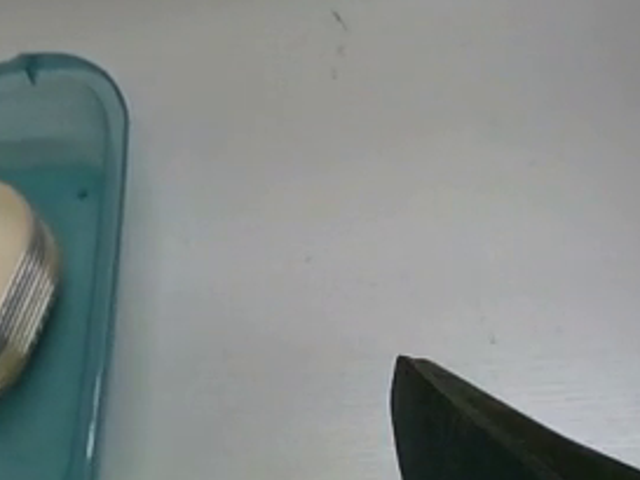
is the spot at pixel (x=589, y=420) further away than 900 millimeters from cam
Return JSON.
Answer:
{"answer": false}
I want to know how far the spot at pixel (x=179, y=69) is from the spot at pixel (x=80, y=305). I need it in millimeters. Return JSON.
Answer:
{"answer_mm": 207}
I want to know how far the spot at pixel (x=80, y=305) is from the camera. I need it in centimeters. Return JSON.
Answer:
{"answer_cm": 60.3}
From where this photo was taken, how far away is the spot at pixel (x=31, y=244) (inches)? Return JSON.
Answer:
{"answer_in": 22.2}
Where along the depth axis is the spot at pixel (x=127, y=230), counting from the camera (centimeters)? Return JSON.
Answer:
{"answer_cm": 63.2}
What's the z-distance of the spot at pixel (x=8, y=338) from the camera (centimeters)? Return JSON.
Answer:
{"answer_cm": 54.7}
